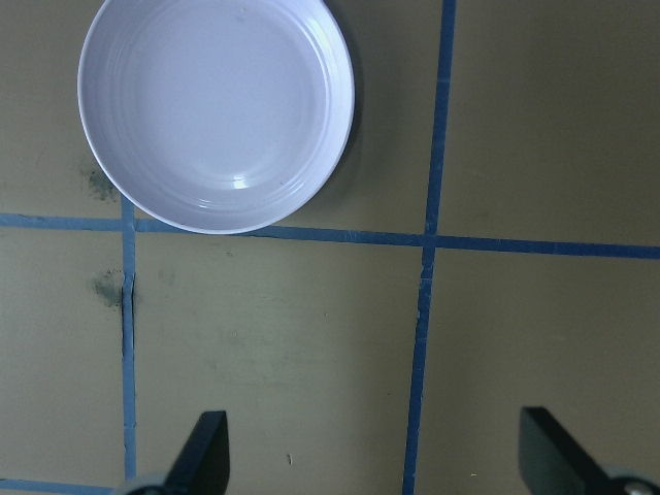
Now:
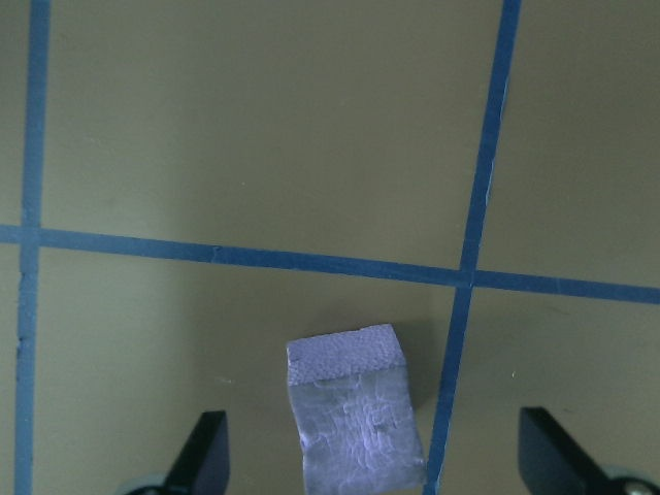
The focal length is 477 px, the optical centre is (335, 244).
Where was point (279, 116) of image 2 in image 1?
[604, 149]
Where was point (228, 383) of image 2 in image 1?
[560, 338]
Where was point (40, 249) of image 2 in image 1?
[436, 249]
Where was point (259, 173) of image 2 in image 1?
[588, 190]
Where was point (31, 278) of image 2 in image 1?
[429, 270]
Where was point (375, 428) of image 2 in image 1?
out of view
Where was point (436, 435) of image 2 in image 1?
out of view
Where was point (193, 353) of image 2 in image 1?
[537, 318]
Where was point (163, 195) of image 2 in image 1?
[521, 208]
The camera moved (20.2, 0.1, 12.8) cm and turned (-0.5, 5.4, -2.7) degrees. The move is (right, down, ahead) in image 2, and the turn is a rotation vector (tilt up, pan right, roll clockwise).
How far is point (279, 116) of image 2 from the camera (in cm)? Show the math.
In image 1: (604, 149)
Lens distortion: small
With the camera's turn undone = (604, 149) rotated by (0.5, -5.4, 2.7) degrees = (552, 160)
Disparity in x = 552 - 279 = 273 px
Pixels from centre = 552 - 335 = 217 px
Depth = (focal length * move right - pixels from centre * move ahead) / disparity = (477 * 20.2 - 217 * 12.8) / 273 = (9635.4 - 2777.6) / 273 = 6857.8 / 273 = 25.1 cm
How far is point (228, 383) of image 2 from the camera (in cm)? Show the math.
In image 1: (560, 338)
Lens distortion: small
With the camera's turn undone = (560, 338) rotated by (0.5, -5.4, 2.7) degrees = (503, 339)
Disparity in x = 503 - 228 = 275 px
Pixels from centre = 503 - 335 = 168 px
Depth = (focal length * move right - pixels from centre * move ahead) / disparity = (477 * 20.2 - 168 * 12.8) / 275 = (9635.4 - 2150.4) / 275 = 7485 / 275 = 27.2 cm
